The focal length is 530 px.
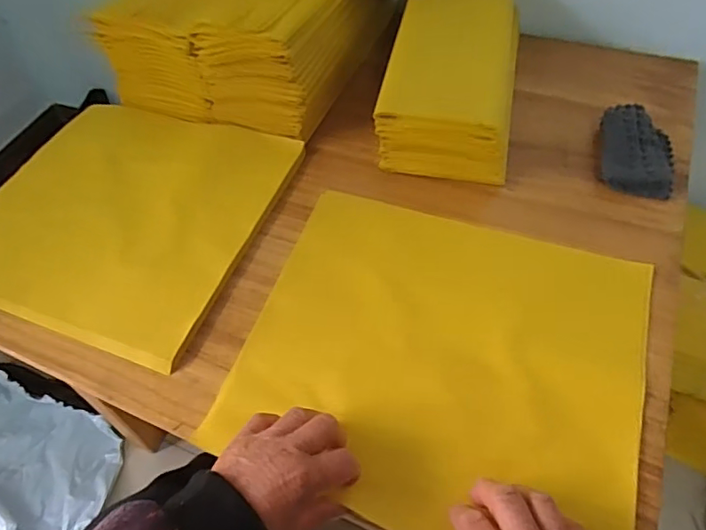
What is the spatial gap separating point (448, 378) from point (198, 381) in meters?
0.213

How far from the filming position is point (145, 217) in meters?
0.555

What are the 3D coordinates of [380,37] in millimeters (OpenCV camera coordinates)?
(37, -312, 734)

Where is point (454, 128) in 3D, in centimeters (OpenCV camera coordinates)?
(9.7, -13.2, 52.4)

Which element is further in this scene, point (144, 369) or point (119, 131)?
point (119, 131)

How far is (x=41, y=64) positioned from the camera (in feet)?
3.977

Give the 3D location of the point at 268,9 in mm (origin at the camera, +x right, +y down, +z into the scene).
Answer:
(-90, -270, 555)

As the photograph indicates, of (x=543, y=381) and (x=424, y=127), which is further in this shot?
(x=424, y=127)

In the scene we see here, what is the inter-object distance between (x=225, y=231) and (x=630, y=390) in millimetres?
391

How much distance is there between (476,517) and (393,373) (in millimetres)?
138

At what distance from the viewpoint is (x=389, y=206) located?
0.527 meters

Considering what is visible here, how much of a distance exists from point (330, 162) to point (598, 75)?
1.113 ft

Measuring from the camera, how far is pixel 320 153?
62.0 centimetres

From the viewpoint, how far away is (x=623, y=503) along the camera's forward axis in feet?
1.268

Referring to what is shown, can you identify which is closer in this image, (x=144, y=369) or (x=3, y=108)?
(x=144, y=369)

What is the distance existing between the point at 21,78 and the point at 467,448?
1282mm

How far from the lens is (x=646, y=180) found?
0.550 meters

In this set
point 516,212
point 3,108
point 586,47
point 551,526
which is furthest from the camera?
point 3,108

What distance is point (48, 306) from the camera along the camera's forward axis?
0.488 m

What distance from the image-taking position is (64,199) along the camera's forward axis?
0.560m

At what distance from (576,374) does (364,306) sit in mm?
182

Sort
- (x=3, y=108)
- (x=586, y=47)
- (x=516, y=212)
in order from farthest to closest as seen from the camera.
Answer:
(x=3, y=108), (x=586, y=47), (x=516, y=212)

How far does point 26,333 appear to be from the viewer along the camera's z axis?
0.480 meters
